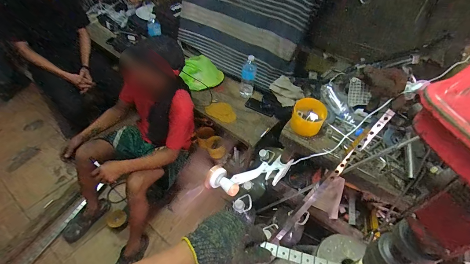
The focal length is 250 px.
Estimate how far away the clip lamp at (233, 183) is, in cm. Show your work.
Opposite edges: (204, 182), (288, 170)
Real size ≈ 34.2 cm
Size in the image = √((288 − 204)² + (182 − 170)²) = 85 px
Distance from the camera = focal length × real size ÷ size in the image = 250 × 34.2 ÷ 85 = 100.6 cm
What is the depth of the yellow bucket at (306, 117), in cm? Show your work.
Opposite edges: (308, 97), (308, 137)
Real size ≈ 14.6 cm
Size in the image = 137 − 97 = 40 px
Distance from the camera = focal length × real size ÷ size in the image = 250 × 14.6 ÷ 40 = 91.2 cm
